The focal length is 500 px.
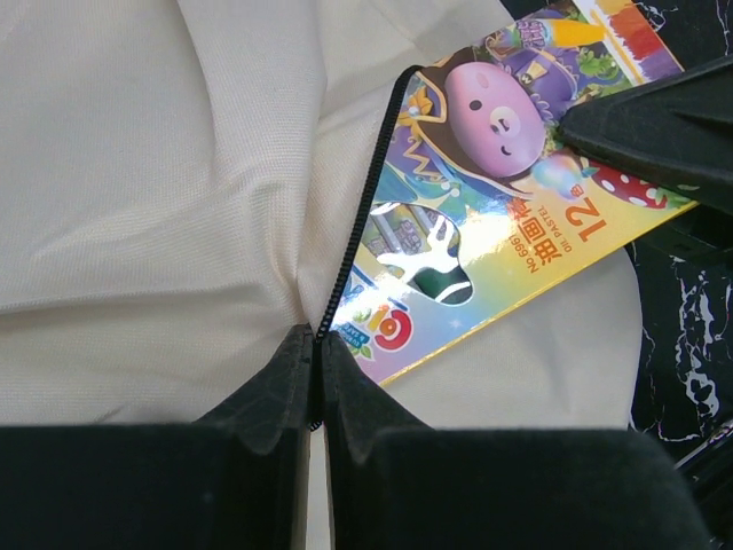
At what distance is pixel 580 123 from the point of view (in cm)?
17.0

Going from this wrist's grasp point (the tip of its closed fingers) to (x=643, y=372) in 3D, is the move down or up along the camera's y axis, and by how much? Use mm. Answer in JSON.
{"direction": "down", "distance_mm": 50}

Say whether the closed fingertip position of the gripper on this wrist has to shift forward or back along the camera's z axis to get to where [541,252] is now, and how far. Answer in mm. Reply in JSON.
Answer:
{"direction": "forward", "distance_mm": 21}

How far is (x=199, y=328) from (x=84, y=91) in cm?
11.1

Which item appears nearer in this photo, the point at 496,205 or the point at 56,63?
the point at 496,205

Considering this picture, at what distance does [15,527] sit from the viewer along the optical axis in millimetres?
28

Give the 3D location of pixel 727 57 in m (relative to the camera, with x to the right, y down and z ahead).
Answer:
(0.120, -0.073, 0.175)

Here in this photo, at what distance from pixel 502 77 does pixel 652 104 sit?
50mm

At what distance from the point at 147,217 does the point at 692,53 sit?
37.6cm

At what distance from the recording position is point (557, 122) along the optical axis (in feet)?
0.58

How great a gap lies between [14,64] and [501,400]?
10.87 inches

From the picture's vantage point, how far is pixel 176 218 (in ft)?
0.62

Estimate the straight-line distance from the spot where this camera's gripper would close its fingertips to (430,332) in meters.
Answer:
0.04

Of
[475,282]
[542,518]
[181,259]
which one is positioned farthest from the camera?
[181,259]

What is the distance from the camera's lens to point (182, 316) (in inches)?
7.69

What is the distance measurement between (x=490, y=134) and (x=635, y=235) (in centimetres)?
5.9

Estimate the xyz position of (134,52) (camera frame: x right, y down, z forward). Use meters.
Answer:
(-0.100, -0.096, 0.205)

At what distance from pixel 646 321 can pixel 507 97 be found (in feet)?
0.83

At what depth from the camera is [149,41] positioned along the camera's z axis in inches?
8.13

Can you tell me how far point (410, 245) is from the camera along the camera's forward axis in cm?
16.7

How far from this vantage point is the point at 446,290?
0.17 meters

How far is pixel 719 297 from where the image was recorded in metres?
0.39

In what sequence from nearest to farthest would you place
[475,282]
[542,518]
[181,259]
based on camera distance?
[542,518] → [475,282] → [181,259]

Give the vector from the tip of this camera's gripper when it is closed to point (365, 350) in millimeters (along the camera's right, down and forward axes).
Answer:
(15, 5, 9)

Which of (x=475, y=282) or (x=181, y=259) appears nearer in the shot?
(x=475, y=282)

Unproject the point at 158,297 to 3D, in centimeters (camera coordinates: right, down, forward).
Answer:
(-8.3, 0.9, 19.0)

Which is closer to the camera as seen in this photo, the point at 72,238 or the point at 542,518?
the point at 542,518
